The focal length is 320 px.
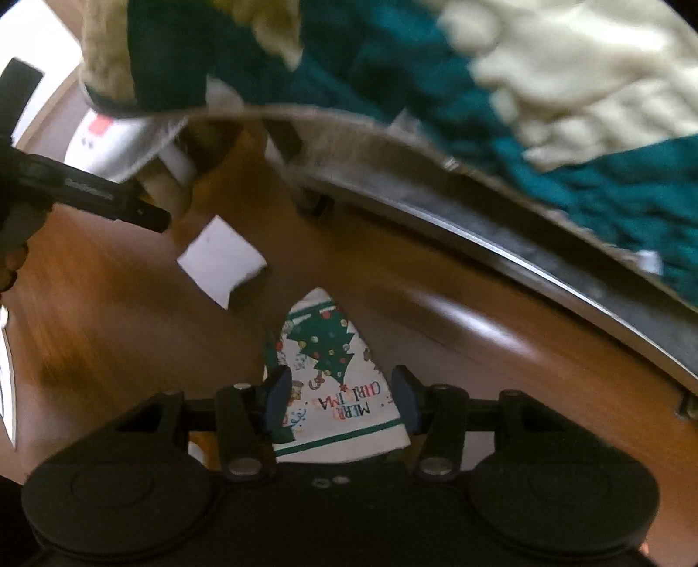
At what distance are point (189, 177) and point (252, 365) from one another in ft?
1.01

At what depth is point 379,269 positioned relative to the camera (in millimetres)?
354

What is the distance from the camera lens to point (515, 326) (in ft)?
0.99

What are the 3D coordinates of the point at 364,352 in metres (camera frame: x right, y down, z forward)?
(0.019, 0.055, 0.312)

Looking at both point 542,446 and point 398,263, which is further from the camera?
point 398,263

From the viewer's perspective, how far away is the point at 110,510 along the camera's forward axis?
0.113 feet

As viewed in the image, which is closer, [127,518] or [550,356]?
[127,518]

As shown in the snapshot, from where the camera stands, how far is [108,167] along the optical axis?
0.33 meters

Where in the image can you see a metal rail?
(524, 262)

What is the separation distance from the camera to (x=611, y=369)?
26.2 centimetres

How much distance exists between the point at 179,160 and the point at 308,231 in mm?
240

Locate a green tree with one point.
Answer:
[333,372]

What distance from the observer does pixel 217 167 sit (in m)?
0.46

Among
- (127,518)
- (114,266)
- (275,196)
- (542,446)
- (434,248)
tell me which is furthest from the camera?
(114,266)

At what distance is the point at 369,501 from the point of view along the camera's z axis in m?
0.05

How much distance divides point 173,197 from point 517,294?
18.78 inches

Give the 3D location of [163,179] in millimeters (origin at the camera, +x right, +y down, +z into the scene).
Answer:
(-262, -168, 397)

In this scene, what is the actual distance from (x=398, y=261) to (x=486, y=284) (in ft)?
0.33

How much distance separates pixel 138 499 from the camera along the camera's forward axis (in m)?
0.04
